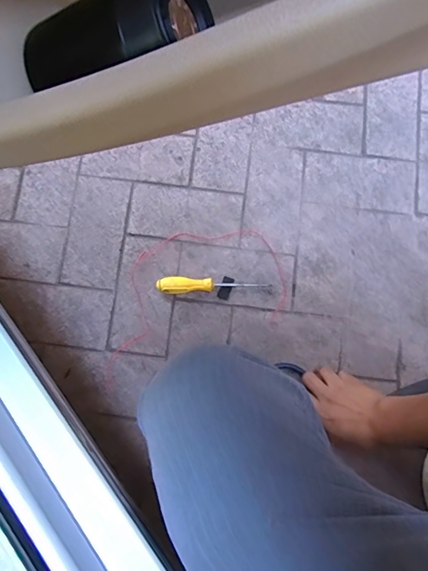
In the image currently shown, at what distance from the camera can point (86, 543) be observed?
1.237 ft

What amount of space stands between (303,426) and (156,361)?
37.8 cm

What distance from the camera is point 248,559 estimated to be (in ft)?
1.041

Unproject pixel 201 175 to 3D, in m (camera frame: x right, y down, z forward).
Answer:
(-0.022, -0.200, 0.762)

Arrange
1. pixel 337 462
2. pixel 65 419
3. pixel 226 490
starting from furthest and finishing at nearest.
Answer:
pixel 65 419, pixel 337 462, pixel 226 490

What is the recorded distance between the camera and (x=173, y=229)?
738mm

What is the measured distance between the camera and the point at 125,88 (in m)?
0.196

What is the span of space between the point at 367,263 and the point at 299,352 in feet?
0.652

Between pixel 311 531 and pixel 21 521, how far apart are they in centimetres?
23.2

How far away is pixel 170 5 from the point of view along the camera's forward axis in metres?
0.215

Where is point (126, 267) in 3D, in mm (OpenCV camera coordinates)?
(-152, -31, 727)

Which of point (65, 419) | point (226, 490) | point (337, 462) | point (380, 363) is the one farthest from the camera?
point (380, 363)

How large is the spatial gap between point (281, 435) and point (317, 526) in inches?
2.90

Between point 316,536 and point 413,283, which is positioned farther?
point 413,283

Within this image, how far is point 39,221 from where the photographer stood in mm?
748

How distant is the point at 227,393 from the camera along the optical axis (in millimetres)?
343

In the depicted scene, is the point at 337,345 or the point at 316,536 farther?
the point at 337,345

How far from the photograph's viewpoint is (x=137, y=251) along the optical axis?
0.732 meters

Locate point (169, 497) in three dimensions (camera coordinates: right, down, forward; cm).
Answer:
(-3.6, 17.5, 34.6)

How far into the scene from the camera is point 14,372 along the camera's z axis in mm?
416

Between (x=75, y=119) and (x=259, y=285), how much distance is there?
1.785 ft

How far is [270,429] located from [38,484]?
0.696 feet
